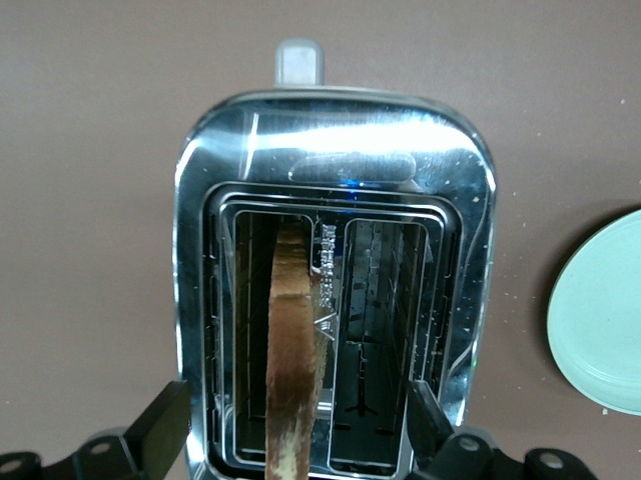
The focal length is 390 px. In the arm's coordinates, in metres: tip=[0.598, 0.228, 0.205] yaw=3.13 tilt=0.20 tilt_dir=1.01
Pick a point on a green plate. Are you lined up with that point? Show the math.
Green plate: at (595, 302)
Going straight down, the gripper lands at: (299, 391)
Gap right in the picture: about 0.235 m
Gap up in the picture: about -0.039 m, after correcting for the viewing angle (in raw pixels, the point is above the landing spot)
Picture right, in the arm's axes = (cos(yaw), sin(yaw)) = (cos(3.13), sin(3.13)) = (-1.000, 0.012)
Picture up, in the arm's axes = (-sin(yaw), cos(yaw)) = (-0.012, -1.000)
Move = gap right * picture right + gap up * picture up = 0.235 * (-1.000, 0.012) + (-0.039) * (-0.012, -1.000) = (-0.235, 0.042) m
Target = tip + move = (0.598, 0.228) + (-0.235, 0.042) = (0.363, 0.270) m
Distance to move = sqrt((-0.235)^2 + 0.042^2) = 0.239 m
Lined up (within 0.02 m)? 0.239 >= 0.02, so no
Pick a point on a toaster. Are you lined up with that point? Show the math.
Toaster: at (384, 174)
Going straight down, the gripper lands at: (299, 391)
Gap right in the picture: about 0.035 m
Gap up in the picture: about 0.088 m
Picture right, in the arm's axes = (cos(yaw), sin(yaw)) = (cos(3.13), sin(3.13)) = (-1.000, 0.012)
Picture up, in the arm's axes = (-sin(yaw), cos(yaw)) = (-0.012, -1.000)
Move = gap right * picture right + gap up * picture up = 0.035 * (-1.000, 0.012) + 0.088 * (-0.012, -1.000) = (-0.036, -0.088) m
Target = tip + move = (0.598, 0.228) + (-0.036, -0.088) = (0.562, 0.140) m
Distance to move = sqrt((-0.036)^2 + (-0.088)^2) = 0.095 m
Lined up (within 0.02 m)? 0.095 >= 0.02, so no
